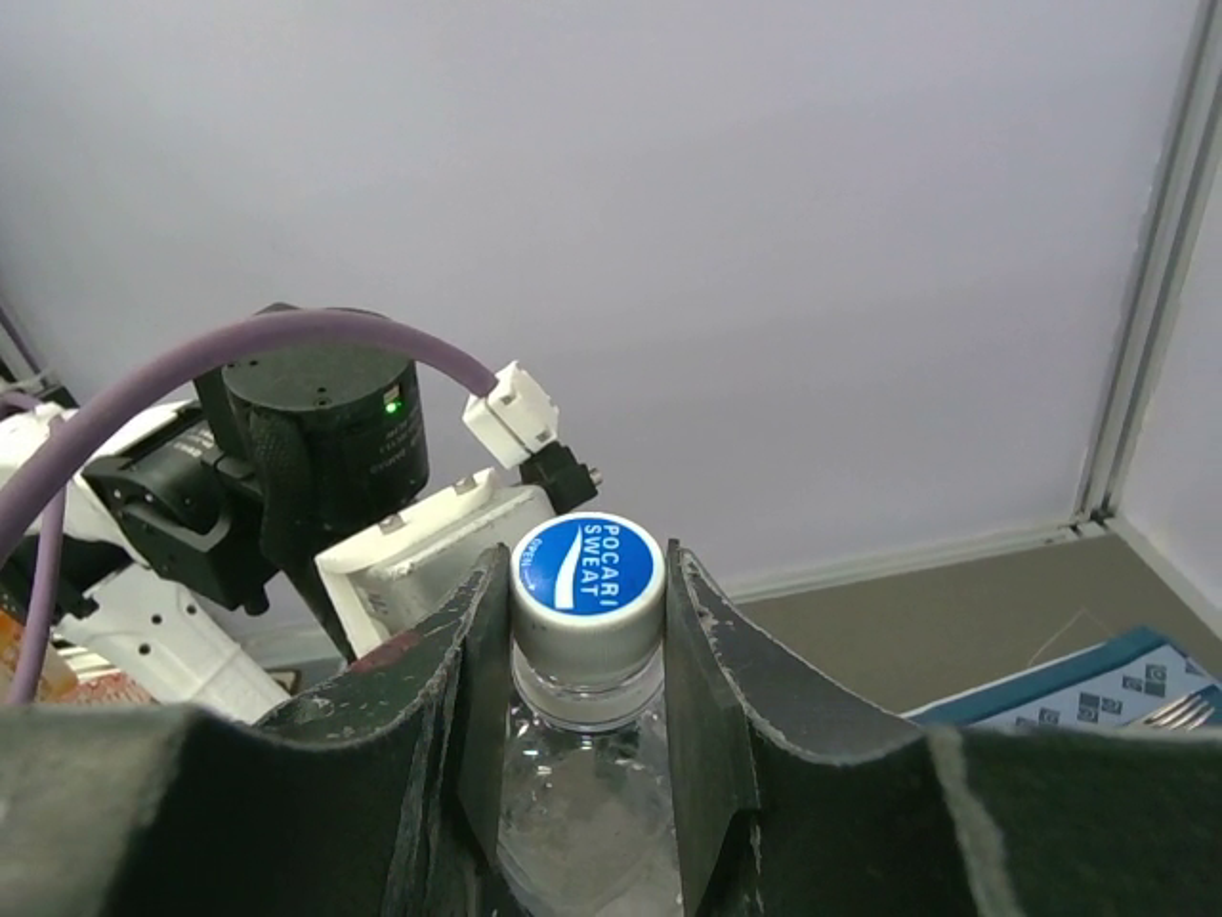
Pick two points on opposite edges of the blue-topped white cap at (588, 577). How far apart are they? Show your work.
True size ~ 3.3 cm
Endpoints: (588, 512), (588, 686)
Apparent size = 686 - 512 = 174 px
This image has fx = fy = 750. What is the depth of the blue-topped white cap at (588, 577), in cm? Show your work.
Depth = focal length * true size / apparent size = 750 * 3.3 / 174 = 14.2 cm
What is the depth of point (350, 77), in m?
0.553
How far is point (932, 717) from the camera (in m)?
0.641
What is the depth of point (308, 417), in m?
0.213
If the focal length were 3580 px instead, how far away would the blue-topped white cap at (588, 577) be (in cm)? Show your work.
Depth = focal length * true size / apparent size = 3580 * 3.3 / 174 = 67.9 cm
